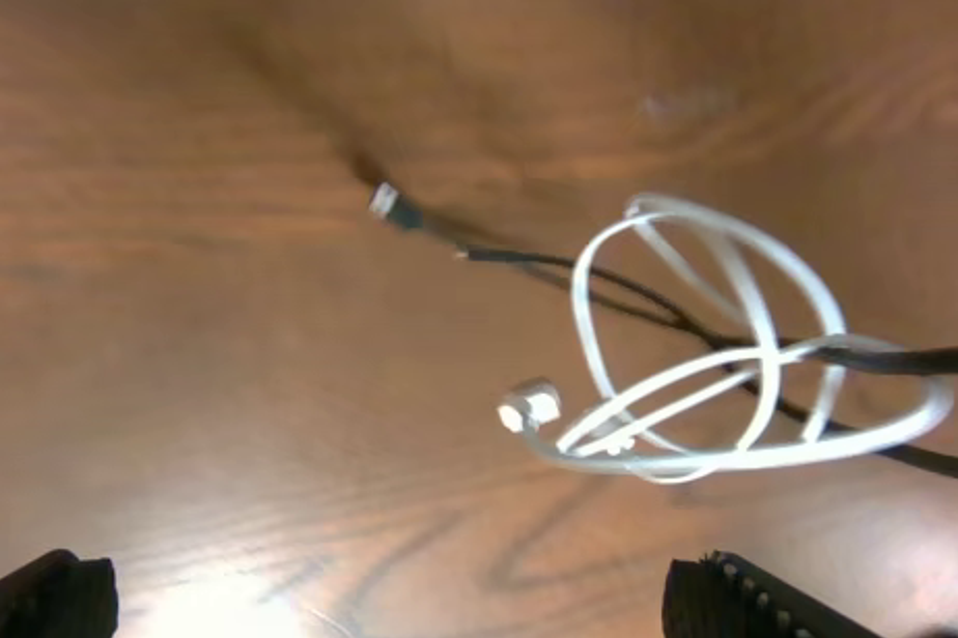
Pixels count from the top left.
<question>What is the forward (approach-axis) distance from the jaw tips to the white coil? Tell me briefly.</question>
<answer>Around 28.7 cm to go.</answer>
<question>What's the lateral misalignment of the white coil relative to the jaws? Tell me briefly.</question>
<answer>12.6 cm right, more or less.</answer>
